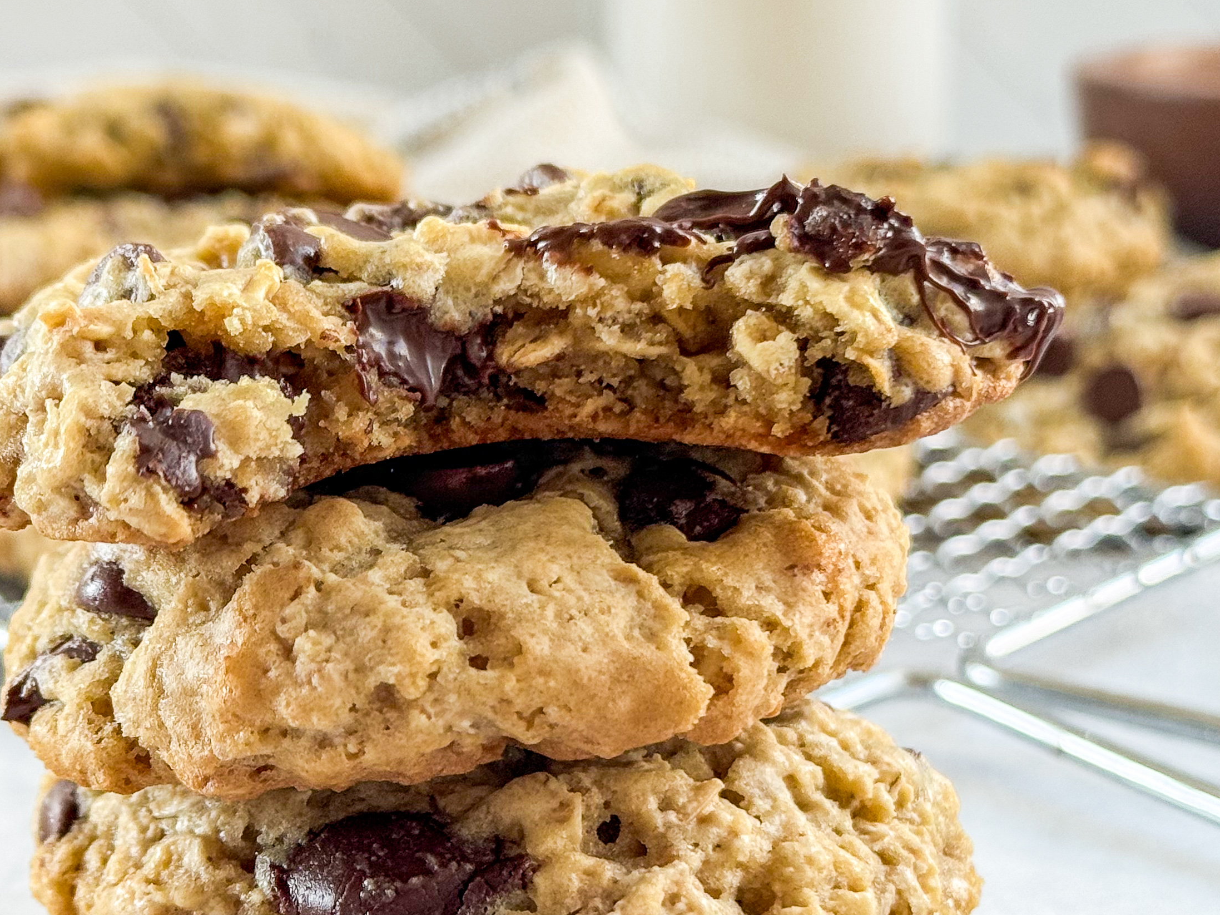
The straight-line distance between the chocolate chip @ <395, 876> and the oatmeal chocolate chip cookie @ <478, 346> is 4.1 cm.
